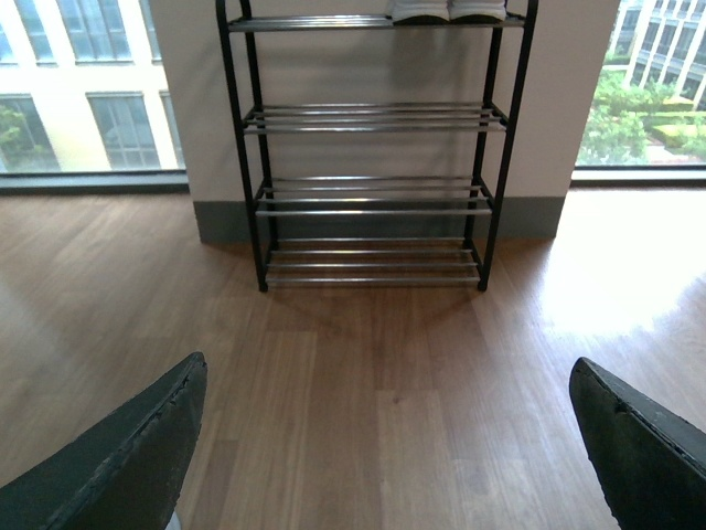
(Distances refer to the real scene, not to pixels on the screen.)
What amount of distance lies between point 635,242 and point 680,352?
1.460ft

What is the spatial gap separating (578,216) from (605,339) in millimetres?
566

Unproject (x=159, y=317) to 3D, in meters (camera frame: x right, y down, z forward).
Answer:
(-0.405, 0.098, 0.913)

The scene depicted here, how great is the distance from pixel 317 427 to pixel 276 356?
17.9 centimetres

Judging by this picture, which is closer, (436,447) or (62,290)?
(436,447)

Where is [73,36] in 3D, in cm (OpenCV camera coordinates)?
(-82.7, -68.9, 128.4)

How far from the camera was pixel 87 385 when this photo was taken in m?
0.753

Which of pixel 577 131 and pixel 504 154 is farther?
pixel 577 131

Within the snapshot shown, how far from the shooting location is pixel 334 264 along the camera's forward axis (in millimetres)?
1067

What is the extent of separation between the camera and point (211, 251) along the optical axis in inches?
45.28

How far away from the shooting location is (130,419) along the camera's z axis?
2.93 inches

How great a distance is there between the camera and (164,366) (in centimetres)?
79.2

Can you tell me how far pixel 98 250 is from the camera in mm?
1167

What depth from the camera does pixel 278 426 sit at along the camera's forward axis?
2.235 feet

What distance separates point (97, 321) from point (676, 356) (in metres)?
1.126

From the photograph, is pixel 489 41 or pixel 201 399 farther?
pixel 489 41

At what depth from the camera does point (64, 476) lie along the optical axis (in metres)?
0.062
